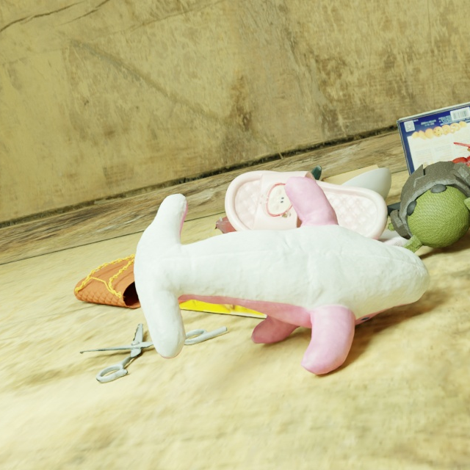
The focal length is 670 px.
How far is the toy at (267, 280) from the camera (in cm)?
60.8
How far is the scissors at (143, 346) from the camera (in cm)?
71.9
